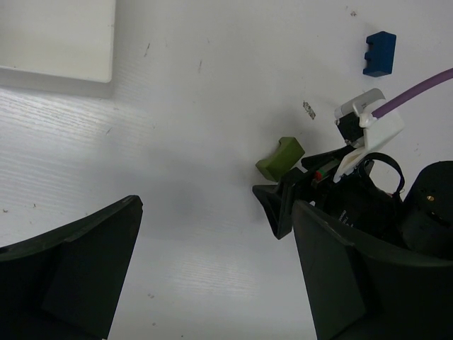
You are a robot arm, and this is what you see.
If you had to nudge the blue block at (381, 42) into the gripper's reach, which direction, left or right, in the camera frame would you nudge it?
left

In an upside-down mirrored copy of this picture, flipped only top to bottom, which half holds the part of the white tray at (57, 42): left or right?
left

